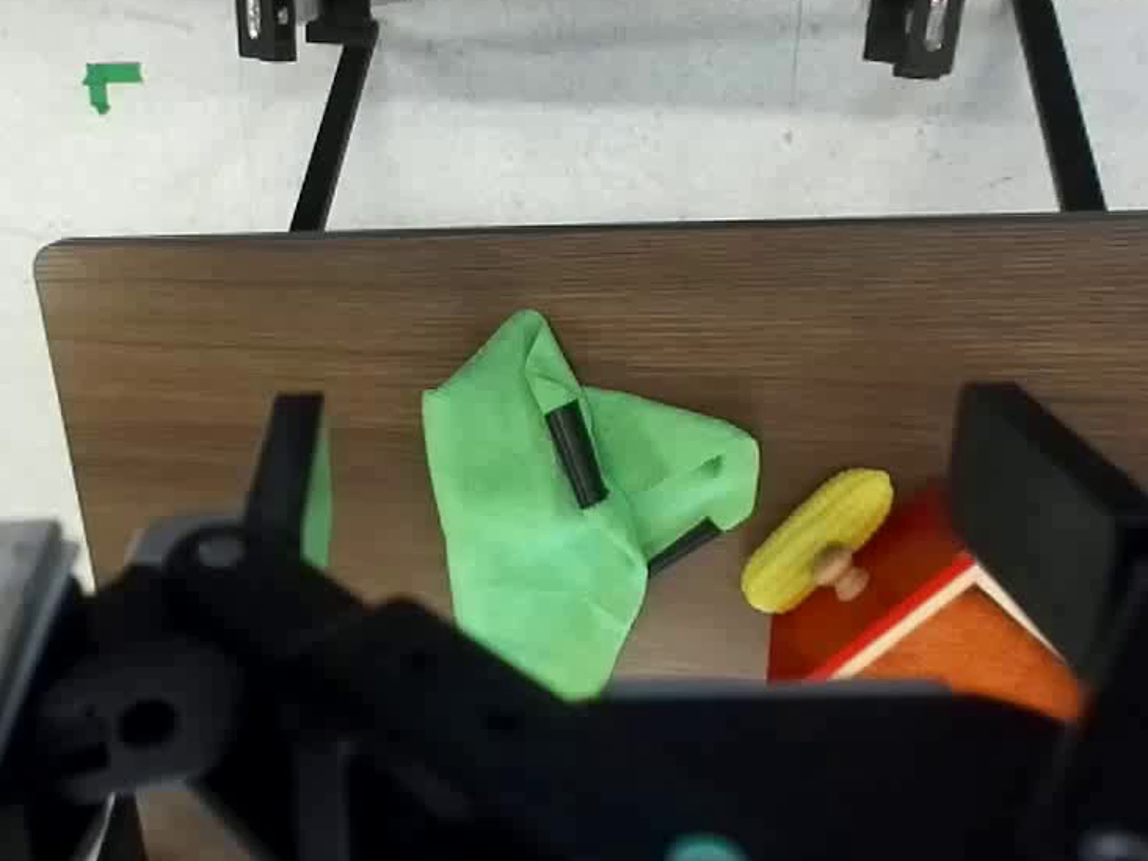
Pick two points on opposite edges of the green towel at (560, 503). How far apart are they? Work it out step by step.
Actual span ≈ 14.5 cm
Edges: (421, 413), (661, 569)
Span in the image = √((661 − 421)² + (569 − 413)²) = 286 px
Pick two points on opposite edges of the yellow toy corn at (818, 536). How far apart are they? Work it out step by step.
Actual span ≈ 9.2 cm
Edges: (748, 604), (885, 472)
Span in the image = √((885 − 748)² + (604 − 472)²) = 190 px
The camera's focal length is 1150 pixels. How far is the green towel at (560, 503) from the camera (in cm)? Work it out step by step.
Distance = focal length × actual span / span in the image = 1150 × 14.5 / 286 = 58.3 cm
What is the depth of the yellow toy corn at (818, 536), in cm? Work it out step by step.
Distance = focal length × actual span / span in the image = 1150 × 9.2 / 190 = 55.7 cm
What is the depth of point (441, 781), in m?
0.08
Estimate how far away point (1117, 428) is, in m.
0.52
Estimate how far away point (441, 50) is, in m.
1.27
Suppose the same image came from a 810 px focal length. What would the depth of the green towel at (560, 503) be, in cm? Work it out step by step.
Distance = focal length × actual span / span in the image = 810 × 14.5 / 286 = 41.1 cm
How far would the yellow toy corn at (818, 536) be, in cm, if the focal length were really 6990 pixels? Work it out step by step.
Distance = focal length × actual span / span in the image = 6990 × 9.2 / 190 = 338.5 cm
